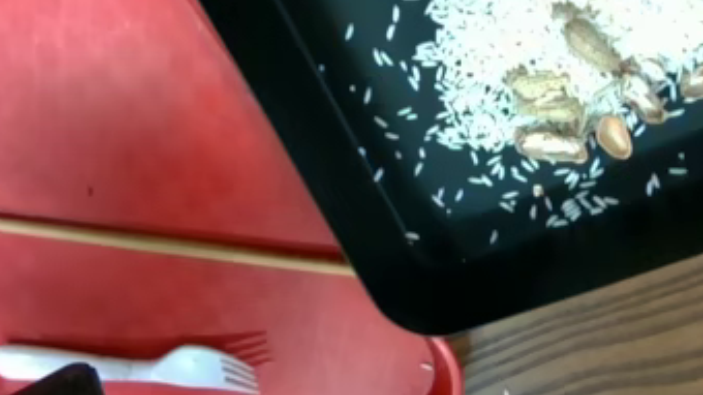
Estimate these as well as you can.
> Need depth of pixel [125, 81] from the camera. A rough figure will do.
Around 12 inches
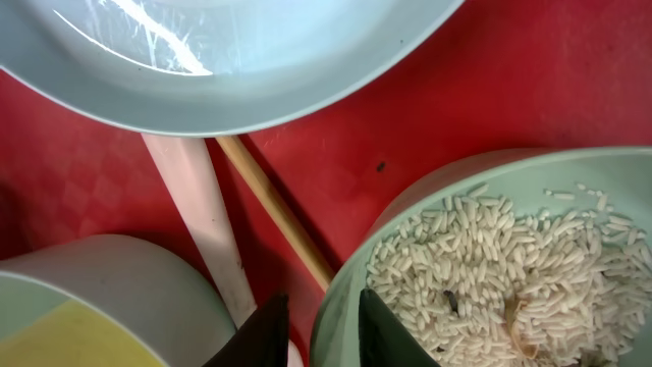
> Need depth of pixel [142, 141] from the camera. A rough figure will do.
Around 5 inches
